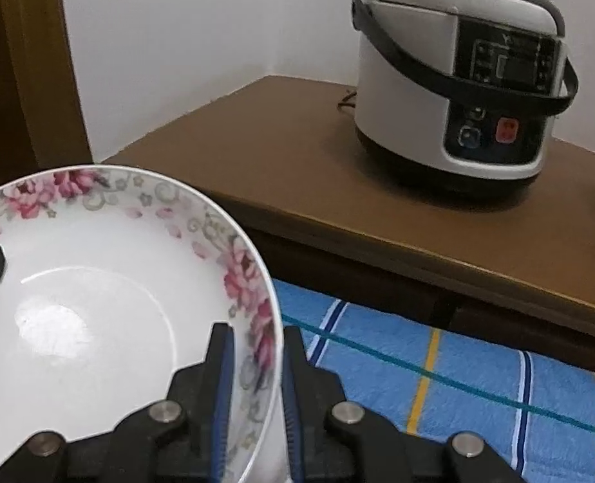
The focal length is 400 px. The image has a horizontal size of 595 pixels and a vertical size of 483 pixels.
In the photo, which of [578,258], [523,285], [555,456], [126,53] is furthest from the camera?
[126,53]

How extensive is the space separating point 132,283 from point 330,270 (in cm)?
20.4

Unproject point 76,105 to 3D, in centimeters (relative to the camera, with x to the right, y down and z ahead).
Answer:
(-20.9, -13.2, 31.7)

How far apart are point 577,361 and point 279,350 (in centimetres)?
29.9

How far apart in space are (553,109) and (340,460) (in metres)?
0.327

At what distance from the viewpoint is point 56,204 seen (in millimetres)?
156

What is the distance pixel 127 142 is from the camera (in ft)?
1.348

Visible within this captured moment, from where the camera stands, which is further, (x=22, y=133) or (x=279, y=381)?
(x=22, y=133)

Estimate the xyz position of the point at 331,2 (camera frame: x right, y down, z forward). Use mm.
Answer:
(66, -387, 552)

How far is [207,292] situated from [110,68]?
329 mm

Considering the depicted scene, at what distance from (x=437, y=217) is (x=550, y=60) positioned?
0.173m

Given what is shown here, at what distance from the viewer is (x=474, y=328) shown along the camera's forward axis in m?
0.294

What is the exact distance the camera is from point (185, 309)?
0.469ft

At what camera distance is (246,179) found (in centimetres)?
35.7

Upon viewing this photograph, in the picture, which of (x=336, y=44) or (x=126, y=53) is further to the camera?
(x=336, y=44)

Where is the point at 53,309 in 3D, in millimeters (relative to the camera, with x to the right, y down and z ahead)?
(-101, 29, 140)

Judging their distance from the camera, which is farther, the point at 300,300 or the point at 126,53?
the point at 126,53

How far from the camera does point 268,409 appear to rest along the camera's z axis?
0.098m

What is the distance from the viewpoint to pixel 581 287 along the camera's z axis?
0.253 meters

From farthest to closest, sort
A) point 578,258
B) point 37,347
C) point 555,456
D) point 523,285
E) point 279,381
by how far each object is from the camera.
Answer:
point 578,258 → point 523,285 → point 555,456 → point 37,347 → point 279,381

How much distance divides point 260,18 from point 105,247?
56.4 cm

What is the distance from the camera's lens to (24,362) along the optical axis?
0.124 meters

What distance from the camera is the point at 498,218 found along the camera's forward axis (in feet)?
1.069
